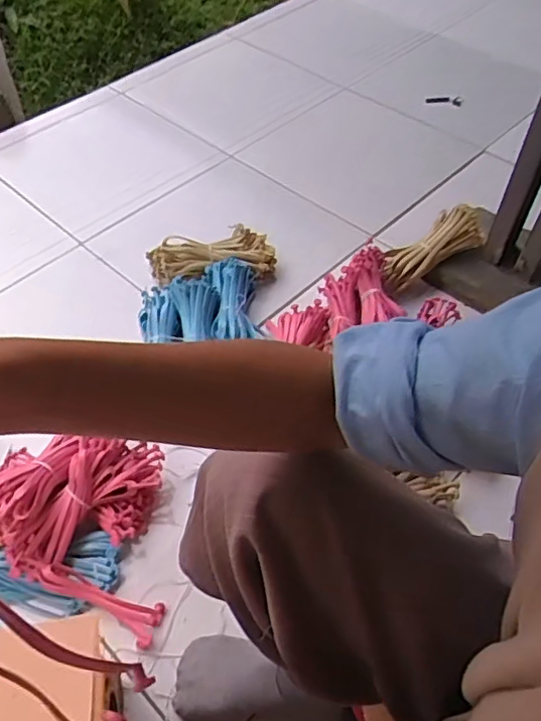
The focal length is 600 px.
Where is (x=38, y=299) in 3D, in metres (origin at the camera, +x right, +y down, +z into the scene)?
(-0.432, -0.114, 1.122)

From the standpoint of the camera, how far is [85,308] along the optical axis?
3.824ft

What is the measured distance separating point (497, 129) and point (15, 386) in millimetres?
1463

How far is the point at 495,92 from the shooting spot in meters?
1.384

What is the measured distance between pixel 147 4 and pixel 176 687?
2083 mm

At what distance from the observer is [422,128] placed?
1.379 metres

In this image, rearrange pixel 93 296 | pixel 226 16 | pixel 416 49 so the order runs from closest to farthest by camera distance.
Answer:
pixel 93 296, pixel 416 49, pixel 226 16

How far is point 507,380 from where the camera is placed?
282 millimetres

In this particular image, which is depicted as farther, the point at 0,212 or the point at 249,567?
the point at 0,212

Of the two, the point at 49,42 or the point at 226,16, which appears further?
the point at 226,16

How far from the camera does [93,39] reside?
1.927 meters

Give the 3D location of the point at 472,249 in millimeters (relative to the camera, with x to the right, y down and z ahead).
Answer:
(333, -183, 992)

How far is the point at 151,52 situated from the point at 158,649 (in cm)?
192.8

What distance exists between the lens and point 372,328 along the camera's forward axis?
0.355 m

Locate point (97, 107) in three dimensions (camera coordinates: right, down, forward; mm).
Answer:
(-404, -590, 1404)

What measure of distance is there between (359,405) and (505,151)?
41.85 inches

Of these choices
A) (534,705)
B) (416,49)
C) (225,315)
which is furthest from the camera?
(416,49)

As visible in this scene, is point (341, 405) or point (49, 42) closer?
point (341, 405)

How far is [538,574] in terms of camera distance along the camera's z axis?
0.412 meters

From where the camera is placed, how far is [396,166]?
1.442 m

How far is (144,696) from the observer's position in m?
0.675

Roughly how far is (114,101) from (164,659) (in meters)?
1.233

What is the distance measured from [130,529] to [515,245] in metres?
0.753
